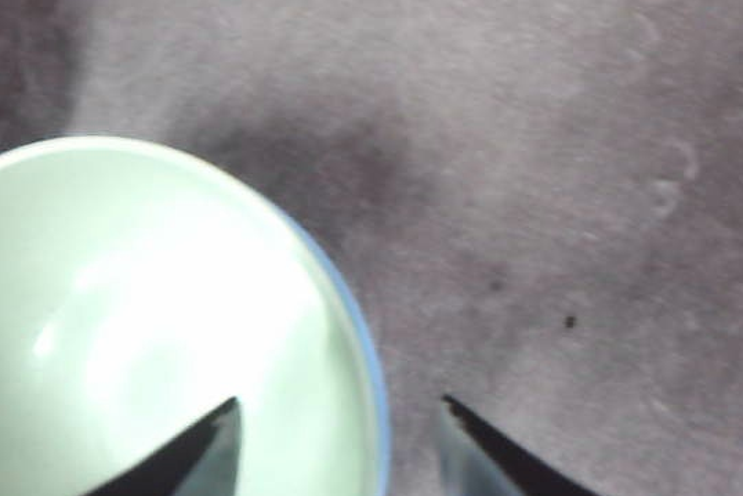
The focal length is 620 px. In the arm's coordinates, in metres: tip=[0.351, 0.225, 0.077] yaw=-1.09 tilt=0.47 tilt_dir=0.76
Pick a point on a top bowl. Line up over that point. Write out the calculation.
Top bowl: pixel (95, 288)
Spot straight below the gripper: (350, 404)
Offset right in the image ≈ -0.084 m
Offset up in the image ≈ 0.031 m
Image right, in the arm's axes = (cos(yaw), sin(yaw)) = (cos(-1.09), sin(-1.09)) = (0.462, -0.887)
Image up, in the arm's axes = (-sin(yaw), cos(yaw)) = (0.887, 0.462)
Move = offset right · image right + offset up · image up = -0.084 · (0.462, -0.887) + 0.031 · (0.887, 0.462) = (-0.011, 0.089) m
New position = tip + move = (0.351, 0.225) + (-0.011, 0.089) = (0.340, 0.314) m
Length of the move = √((-0.011)² + 0.089²) = 0.090 m
Lined up before moving (within 0.02 m)? 0.090 ≥ 0.02, so no
